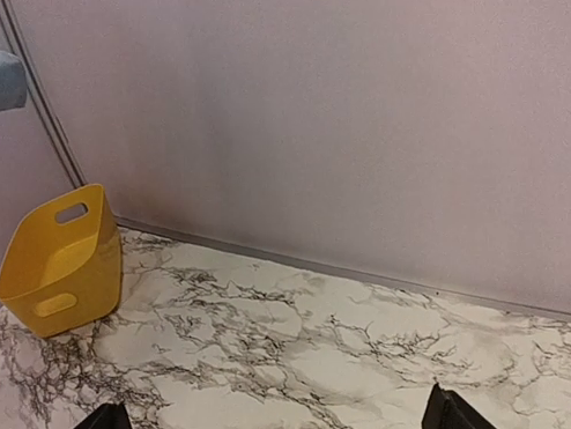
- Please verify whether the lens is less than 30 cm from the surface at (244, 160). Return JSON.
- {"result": false}
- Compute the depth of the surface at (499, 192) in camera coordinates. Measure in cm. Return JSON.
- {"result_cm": 40.7}
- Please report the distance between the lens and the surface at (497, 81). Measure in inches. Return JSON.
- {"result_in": 13.4}
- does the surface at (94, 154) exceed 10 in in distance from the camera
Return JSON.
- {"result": true}
